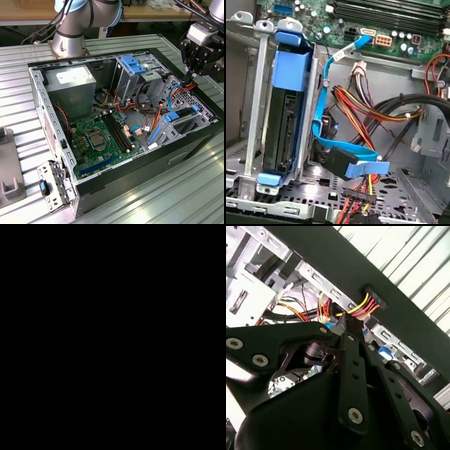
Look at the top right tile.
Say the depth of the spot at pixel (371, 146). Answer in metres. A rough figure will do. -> 0.28 metres.
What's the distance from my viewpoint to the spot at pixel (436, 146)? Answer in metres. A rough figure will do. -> 0.29 metres.
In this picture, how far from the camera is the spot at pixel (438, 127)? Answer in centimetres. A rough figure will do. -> 29 centimetres.
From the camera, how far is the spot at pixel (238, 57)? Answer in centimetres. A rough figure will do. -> 30 centimetres.
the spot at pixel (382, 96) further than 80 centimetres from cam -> No.
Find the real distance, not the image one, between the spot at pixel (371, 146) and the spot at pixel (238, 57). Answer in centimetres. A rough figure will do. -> 18 centimetres.
